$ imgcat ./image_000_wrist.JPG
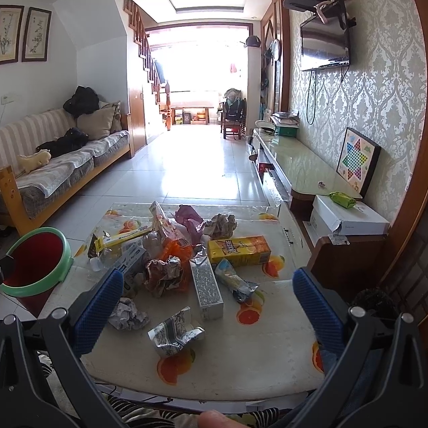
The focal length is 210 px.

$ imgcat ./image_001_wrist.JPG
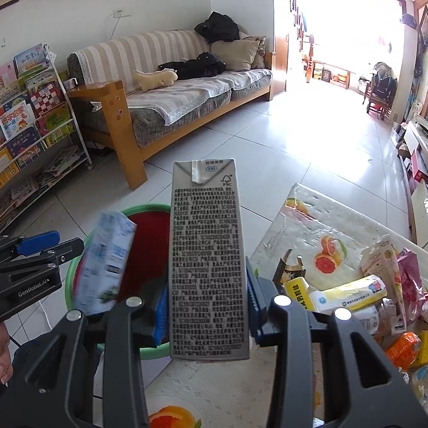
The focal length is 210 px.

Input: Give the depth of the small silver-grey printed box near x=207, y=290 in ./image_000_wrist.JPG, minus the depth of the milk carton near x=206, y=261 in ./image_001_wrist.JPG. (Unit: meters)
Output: 0.227 m
